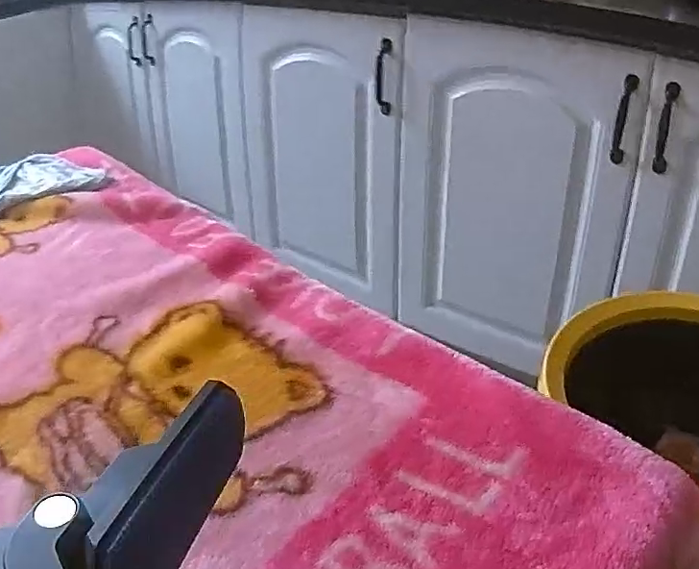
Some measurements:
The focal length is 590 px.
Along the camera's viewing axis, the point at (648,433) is 55.2 cm out.
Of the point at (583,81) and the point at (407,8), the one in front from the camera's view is the point at (583,81).
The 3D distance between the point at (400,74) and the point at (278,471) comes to 74.7 cm.
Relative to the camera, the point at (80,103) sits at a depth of 166.5 cm.
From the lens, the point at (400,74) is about 90.5 cm away.
